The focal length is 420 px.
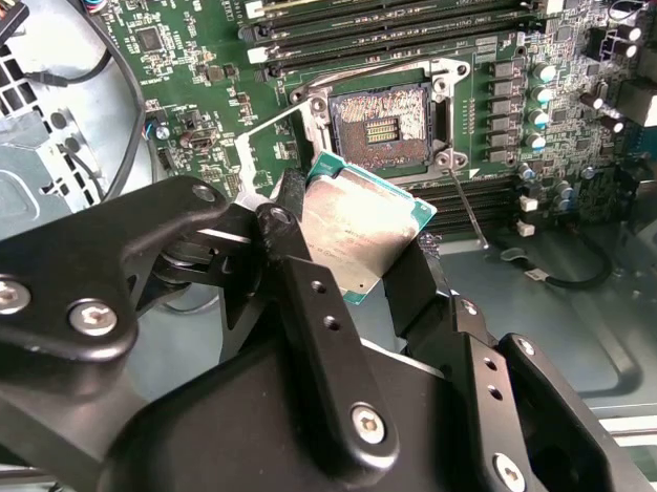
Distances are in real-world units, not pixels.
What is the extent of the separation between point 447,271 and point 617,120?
0.134 m

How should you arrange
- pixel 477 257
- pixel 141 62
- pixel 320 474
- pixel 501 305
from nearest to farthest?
pixel 320 474, pixel 141 62, pixel 501 305, pixel 477 257

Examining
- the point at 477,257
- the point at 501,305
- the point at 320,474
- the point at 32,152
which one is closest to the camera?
the point at 320,474

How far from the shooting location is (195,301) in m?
0.296

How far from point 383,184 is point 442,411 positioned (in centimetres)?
7.6

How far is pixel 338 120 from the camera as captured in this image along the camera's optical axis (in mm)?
247

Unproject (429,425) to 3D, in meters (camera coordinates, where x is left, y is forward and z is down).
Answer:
(-0.019, 0.079, 0.034)

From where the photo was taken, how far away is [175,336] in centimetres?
27.3

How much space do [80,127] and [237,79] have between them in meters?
0.112

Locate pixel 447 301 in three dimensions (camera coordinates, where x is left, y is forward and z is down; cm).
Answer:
(-3.5, 12.1, 1.6)

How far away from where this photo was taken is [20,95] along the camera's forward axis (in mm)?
238

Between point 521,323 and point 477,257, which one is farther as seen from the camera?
point 477,257

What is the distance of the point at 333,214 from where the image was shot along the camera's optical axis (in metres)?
0.139

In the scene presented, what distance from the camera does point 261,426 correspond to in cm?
6.3

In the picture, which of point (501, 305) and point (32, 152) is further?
point (501, 305)

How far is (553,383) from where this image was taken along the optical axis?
0.326ft

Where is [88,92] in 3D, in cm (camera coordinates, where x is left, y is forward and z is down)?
(14.7, 25.1, -9.4)

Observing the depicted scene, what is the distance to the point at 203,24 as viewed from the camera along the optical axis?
22.1cm

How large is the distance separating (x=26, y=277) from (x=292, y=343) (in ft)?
0.148

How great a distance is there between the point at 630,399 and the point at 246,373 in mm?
198

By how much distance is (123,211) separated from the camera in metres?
0.087

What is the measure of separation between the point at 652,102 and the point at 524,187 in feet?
0.247
